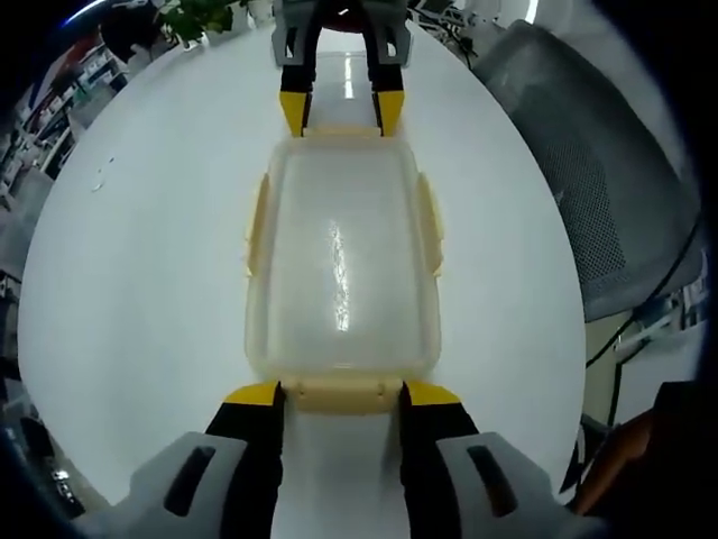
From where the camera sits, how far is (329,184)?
159 mm

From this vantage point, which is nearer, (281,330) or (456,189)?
(281,330)

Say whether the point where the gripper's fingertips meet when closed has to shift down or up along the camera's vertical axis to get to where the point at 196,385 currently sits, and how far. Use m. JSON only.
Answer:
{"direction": "down", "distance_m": 0.026}

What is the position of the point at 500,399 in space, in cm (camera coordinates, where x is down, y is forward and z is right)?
(8.5, 11.9, 9.7)

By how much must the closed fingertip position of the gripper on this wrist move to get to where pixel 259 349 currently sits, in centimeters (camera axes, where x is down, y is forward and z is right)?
(-0.5, 0.1, -5.2)

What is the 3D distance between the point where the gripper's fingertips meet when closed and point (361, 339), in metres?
0.02

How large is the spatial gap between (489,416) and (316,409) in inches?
4.37

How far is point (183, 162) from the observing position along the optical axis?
0.18 metres

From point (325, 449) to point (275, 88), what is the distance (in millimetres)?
361

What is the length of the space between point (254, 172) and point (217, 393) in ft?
0.55

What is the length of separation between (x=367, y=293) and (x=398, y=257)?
29 millimetres

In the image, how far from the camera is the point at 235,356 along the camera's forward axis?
0.13 metres

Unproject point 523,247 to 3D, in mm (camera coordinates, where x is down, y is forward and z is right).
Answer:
(-19, 153, 134)

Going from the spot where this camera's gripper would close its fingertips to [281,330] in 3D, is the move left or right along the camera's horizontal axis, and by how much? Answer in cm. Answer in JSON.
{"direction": "left", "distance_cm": 3.7}

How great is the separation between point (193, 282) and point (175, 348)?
0.166ft

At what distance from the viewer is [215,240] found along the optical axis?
0.15m

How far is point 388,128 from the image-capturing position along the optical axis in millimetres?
162

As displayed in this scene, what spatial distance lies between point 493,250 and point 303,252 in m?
0.13

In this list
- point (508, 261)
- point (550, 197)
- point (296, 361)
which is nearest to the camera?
point (296, 361)

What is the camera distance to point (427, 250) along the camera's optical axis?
5.52 inches

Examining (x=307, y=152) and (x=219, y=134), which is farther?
(x=219, y=134)

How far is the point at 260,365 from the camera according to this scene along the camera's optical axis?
0.12m

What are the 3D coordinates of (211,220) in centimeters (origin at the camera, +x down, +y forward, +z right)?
(-3.9, 15.8, -11.1)

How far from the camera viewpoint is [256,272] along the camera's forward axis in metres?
0.13

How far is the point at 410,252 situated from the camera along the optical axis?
140 mm

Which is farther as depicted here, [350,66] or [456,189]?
[350,66]

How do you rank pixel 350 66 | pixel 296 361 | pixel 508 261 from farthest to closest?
1. pixel 350 66
2. pixel 508 261
3. pixel 296 361
